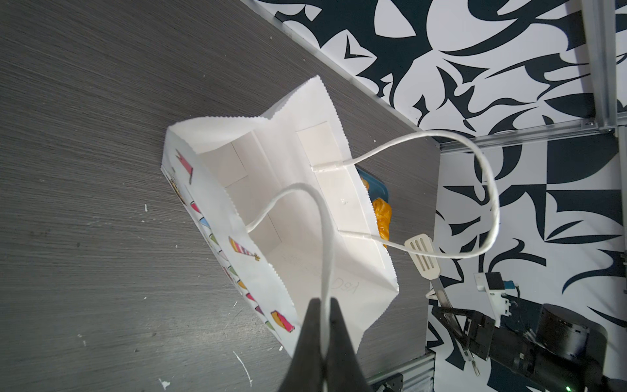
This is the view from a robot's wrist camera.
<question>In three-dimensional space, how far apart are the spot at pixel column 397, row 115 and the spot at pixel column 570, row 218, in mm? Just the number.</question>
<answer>546</answer>
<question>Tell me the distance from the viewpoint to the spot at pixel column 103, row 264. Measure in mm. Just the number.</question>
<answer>289</answer>
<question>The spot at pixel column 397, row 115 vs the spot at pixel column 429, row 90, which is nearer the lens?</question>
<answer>spot at pixel column 429, row 90</answer>
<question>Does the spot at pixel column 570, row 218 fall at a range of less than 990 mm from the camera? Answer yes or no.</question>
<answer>yes</answer>
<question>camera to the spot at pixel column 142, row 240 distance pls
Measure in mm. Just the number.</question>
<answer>314</answer>
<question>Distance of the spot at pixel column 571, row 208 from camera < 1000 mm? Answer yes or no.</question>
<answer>yes</answer>
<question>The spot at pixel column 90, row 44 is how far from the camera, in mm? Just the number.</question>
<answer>286</answer>
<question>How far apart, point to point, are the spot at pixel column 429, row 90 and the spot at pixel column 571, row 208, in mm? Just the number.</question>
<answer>500</answer>
